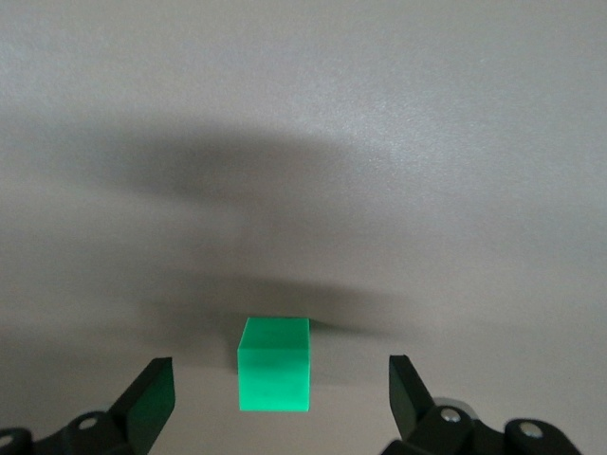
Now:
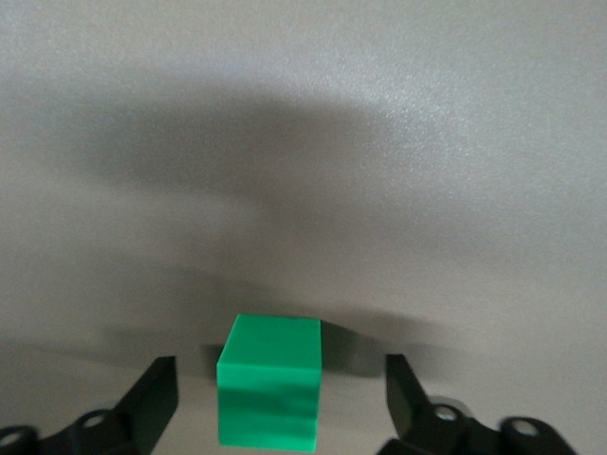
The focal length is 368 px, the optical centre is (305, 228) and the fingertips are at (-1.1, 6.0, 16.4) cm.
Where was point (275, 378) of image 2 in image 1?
[278, 353]
